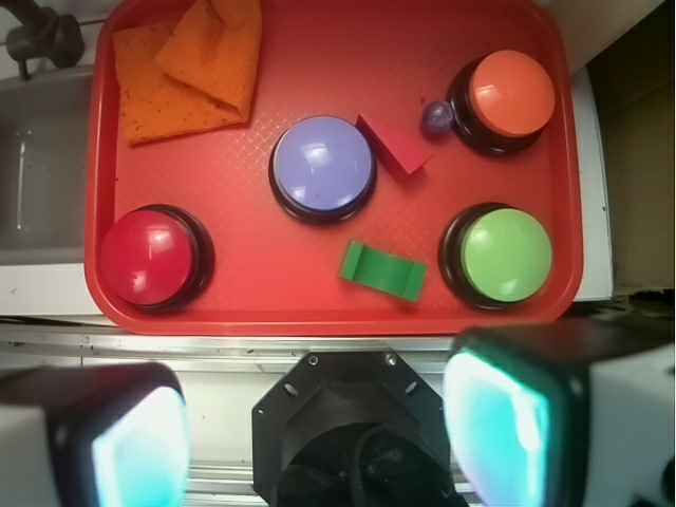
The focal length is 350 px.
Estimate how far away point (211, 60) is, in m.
0.289
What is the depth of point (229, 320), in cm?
28.7
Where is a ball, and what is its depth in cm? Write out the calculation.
Pixel: (436, 118)
Endpoints: (438, 101), (438, 134)
Size in pixels = 134 − 101 = 33 px
Actual size ≈ 2.5 cm
Distance from the camera = focal length × actual size / size in pixels = 350 × 2.5 / 33 = 26.5 cm
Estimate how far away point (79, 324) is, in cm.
30.4
